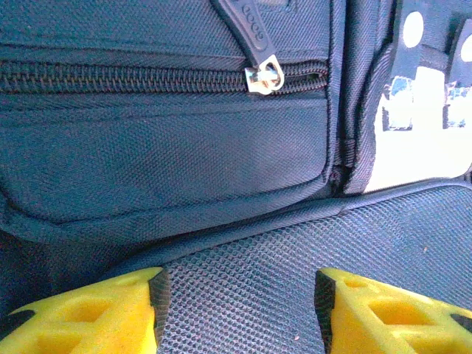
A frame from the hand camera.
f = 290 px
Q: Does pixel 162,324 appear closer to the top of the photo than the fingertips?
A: no
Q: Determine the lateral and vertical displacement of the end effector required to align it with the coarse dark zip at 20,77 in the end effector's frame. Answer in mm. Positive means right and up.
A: [-56, 63]
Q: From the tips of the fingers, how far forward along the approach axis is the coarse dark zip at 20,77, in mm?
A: 7
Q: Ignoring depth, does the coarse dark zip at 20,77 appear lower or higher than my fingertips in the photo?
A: higher
